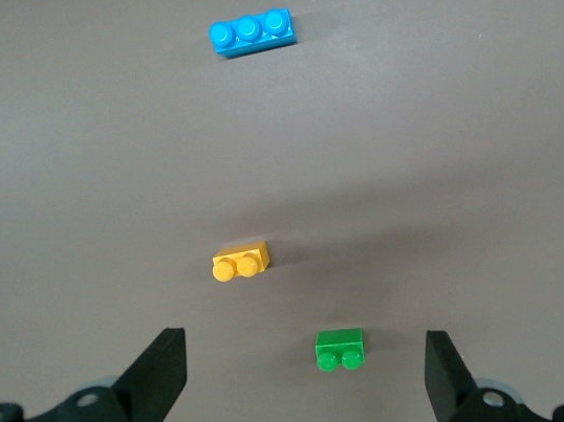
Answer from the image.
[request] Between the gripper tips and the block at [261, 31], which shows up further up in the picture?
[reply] the block at [261, 31]
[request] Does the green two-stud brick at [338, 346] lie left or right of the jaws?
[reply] right
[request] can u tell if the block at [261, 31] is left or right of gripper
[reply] left
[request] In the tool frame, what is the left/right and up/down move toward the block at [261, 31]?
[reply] 7.3 centimeters to the left, 21.2 centimeters up
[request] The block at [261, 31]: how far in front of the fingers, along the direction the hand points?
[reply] 32.0 centimeters
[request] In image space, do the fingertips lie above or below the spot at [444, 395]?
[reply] above
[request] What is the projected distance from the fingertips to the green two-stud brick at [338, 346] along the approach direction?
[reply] 35.6 centimeters
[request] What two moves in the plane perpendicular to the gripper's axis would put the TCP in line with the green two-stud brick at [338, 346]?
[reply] 1.6 centimeters to the right, 18.2 centimeters down
